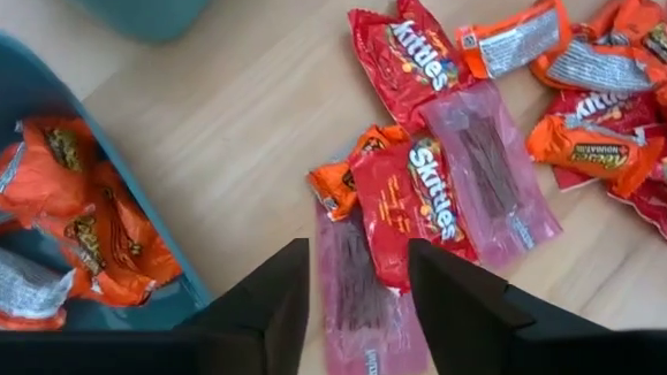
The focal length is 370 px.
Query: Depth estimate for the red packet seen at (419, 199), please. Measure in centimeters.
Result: The red packet seen at (419, 199) sits 21.7 centimeters from the camera.
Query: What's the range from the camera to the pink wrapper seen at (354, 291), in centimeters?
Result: The distance from the camera to the pink wrapper seen at (354, 291) is 21.5 centimeters.
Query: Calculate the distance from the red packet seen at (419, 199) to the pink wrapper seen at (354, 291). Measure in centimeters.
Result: The Euclidean distance from the red packet seen at (419, 199) to the pink wrapper seen at (354, 291) measures 6.5 centimeters.
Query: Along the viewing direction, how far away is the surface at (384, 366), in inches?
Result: From where the picture was taken, the surface at (384, 366) is about 8.6 inches away.
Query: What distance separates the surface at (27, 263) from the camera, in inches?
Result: The range from the camera to the surface at (27, 263) is 6.9 inches.
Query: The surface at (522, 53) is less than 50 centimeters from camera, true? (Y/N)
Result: Y
